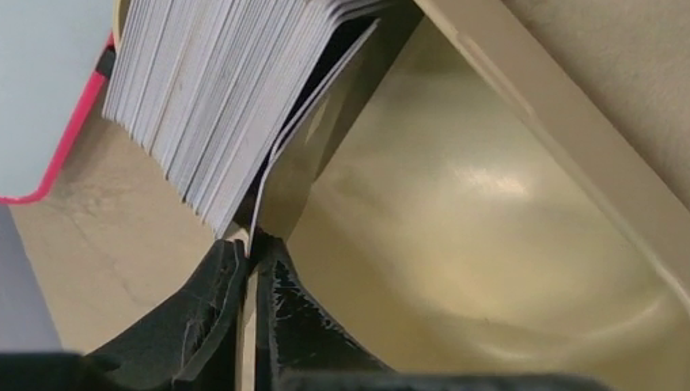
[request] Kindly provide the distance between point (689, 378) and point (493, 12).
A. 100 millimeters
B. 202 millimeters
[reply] A
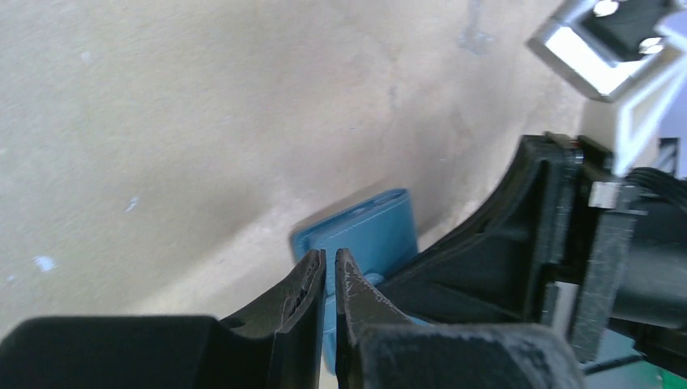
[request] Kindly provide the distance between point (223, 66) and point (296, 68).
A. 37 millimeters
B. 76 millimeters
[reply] A
